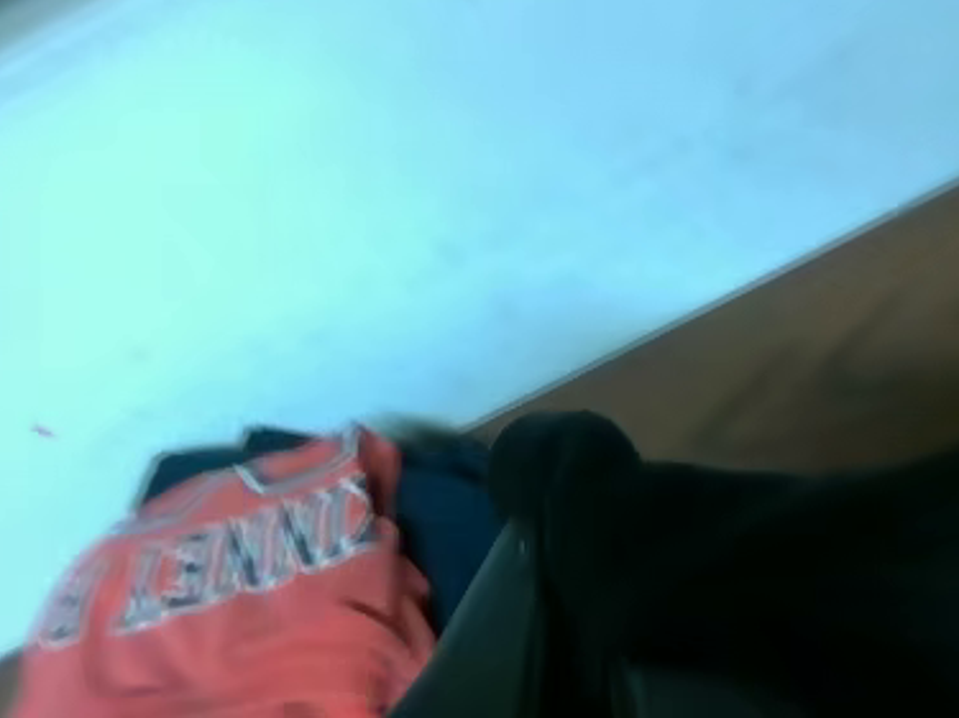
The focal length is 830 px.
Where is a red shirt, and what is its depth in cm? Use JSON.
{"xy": [239, 611], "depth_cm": 37.0}
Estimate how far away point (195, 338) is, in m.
0.505
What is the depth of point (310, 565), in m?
0.384
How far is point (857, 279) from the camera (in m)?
0.587
